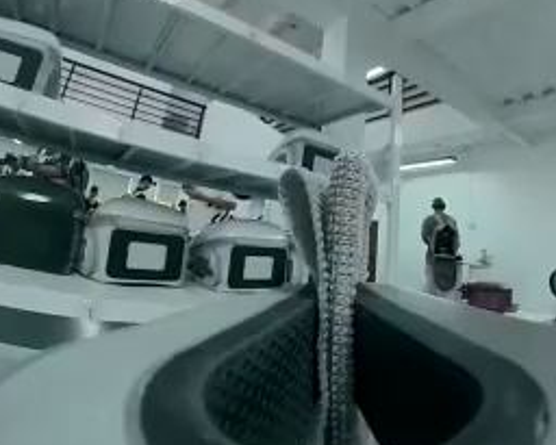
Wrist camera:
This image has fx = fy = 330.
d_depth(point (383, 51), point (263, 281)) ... 2.9 ft
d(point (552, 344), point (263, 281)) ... 4.0 ft
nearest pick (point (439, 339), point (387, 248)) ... Point (439, 339)
